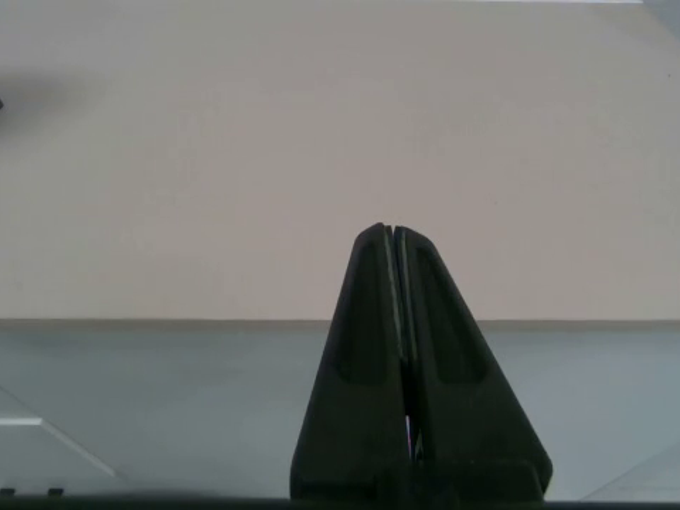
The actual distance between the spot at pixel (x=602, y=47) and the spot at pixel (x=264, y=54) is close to 47.9 cm.
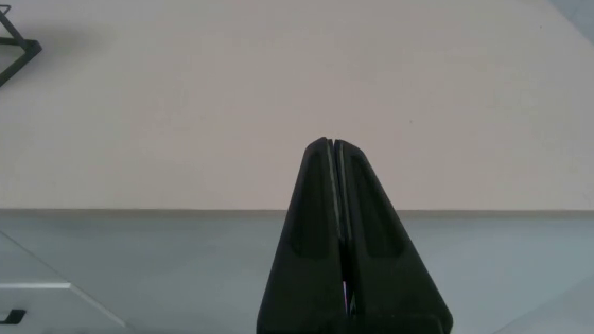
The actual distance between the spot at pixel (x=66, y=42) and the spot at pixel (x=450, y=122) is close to 59.8 cm.
